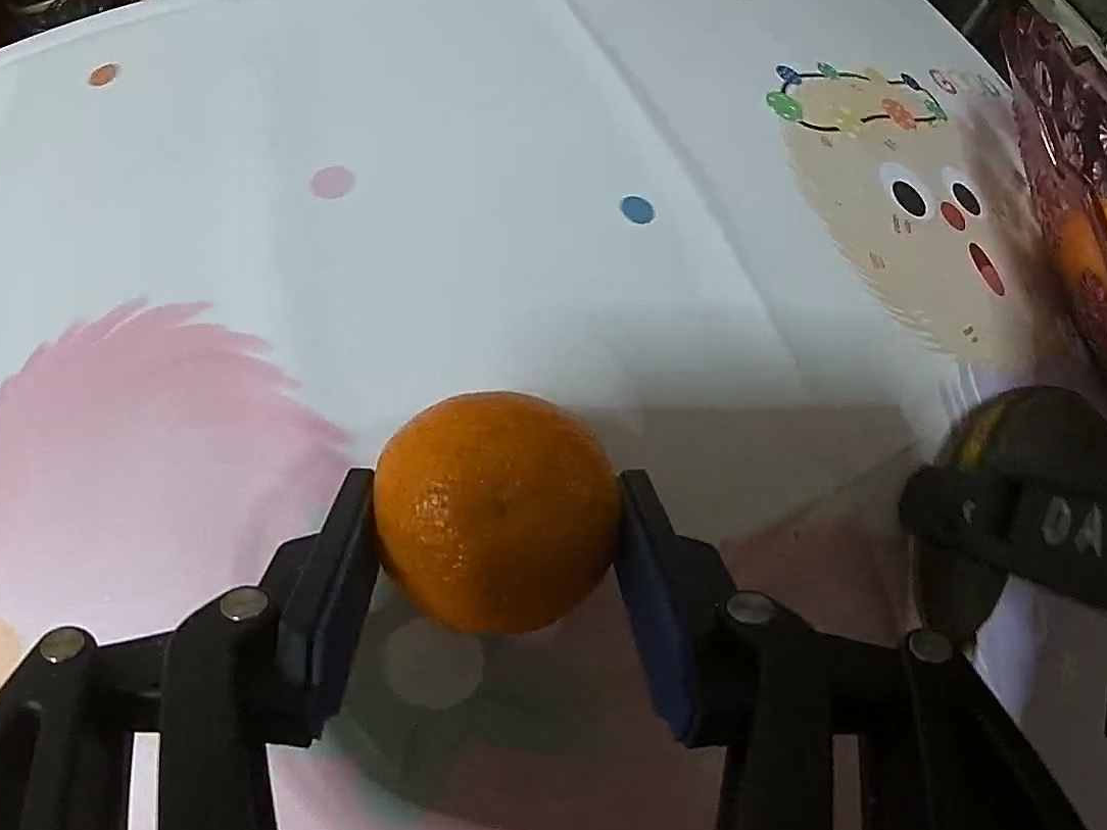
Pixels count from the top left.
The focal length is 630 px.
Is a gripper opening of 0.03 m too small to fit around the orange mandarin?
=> yes
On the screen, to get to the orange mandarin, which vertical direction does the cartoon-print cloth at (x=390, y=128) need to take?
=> down
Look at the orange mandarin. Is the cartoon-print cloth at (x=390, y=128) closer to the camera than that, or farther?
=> farther
